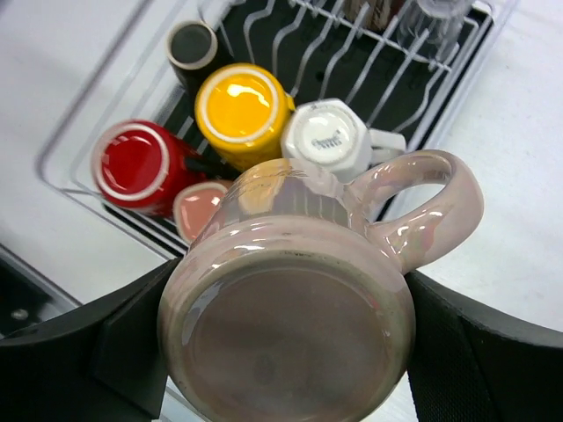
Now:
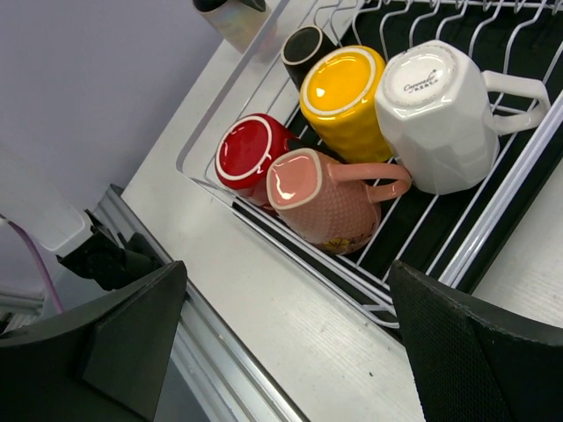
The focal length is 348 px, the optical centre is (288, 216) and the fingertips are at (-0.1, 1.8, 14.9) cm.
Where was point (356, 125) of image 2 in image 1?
[258, 152]
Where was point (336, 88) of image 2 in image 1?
[237, 111]
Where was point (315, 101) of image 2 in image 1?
[215, 122]
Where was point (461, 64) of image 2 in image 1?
[359, 132]
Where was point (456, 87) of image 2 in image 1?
[355, 153]
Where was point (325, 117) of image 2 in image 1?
[227, 142]
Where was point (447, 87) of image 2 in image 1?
[349, 153]
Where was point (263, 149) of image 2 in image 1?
[159, 168]
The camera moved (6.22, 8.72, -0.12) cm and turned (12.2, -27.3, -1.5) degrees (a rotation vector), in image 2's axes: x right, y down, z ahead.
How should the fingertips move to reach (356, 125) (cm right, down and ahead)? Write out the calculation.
Same point in image 1: (258, 152)
Lens distortion: small
With the camera's turn undone = (258, 152) rotated by (-12.2, 27.3, 1.5) degrees = (432, 228)
Disparity in y = 228 − 125 = 103 px
Pixels from centre = 228 − 216 = 12 px
Depth = (focal length × move down − pixels from centre × move ahead) / disparity = (348 × 8.72 − 12 × (-0.12)) / 103 = (3034.56 − (-1.44)) / 103 = 3036 / 103 = 29.5 cm
Right of the camera = (x − centre x) × depth / focal length = (356 − 288) × 29.5 / 348 = 5.8 cm
Down from the camera = (y − centre y) × depth / focal length = (125 − 216) × 29.5 / 348 = -7.7 cm
Offset = (right, down, depth) − fingertips = (5.8, -7.7, 29.5) − (-0.1, 1.8, 14.9) = (5.9, -9.5, 14.6) cm
Between the fingers? no
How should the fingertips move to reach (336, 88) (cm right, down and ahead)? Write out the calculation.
Same point in image 1: (237, 111)
Lens distortion: small
With the camera's turn undone = (237, 111) rotated by (-12.2, 27.3, 1.5) degrees = (409, 187)
Disparity in y = 187 − 88 = 99 px
Pixels from centre = 187 − 216 = -29 px
Depth = (focal length × move down − pixels from centre × move ahead) / disparity = (348 × 8.72 − (-29) × (-0.12)) / 99 = (3034.56 − 3.48) / 99 = 3031.08 / 99 = 30.6 cm
Right of the camera = (x − centre x) × depth / focal length = (336 − 288) × 30.6 / 348 = 4.2 cm
Down from the camera = (y − centre y) × depth / focal length = (88 − 216) × 30.6 / 348 = -11.3 cm
Offset = (right, down, depth) − fingertips = (4.2, -11.3, 30.6) − (-0.1, 1.8, 14.9) = (4.3, -13.1, 15.7) cm
Between the fingers? no
